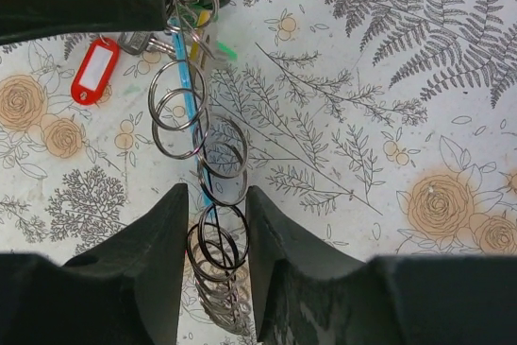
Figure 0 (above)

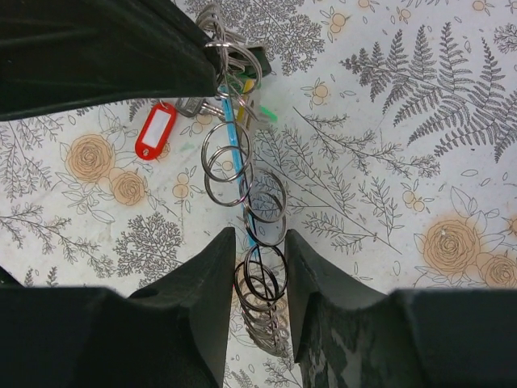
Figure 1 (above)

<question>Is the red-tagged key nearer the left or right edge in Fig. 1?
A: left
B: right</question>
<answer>A</answer>
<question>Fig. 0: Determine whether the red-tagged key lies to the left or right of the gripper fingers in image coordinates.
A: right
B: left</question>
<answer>B</answer>
